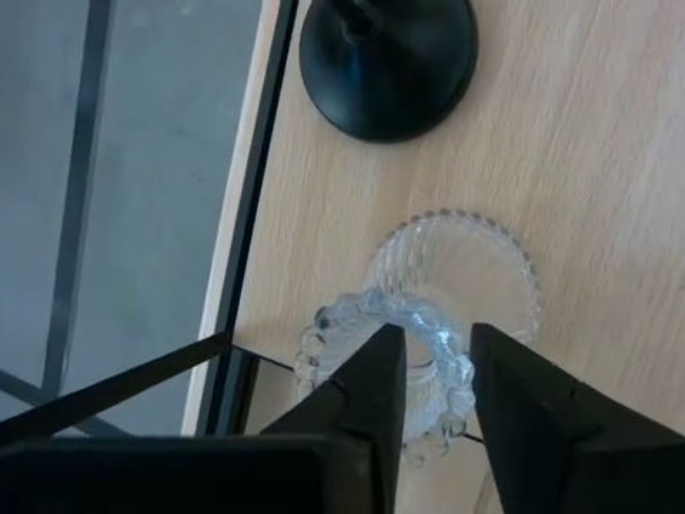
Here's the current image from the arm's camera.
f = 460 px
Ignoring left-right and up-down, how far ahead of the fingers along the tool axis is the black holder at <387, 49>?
Roughly 7.8 centimetres ahead of the tips.

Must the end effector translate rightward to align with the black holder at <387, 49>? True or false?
false

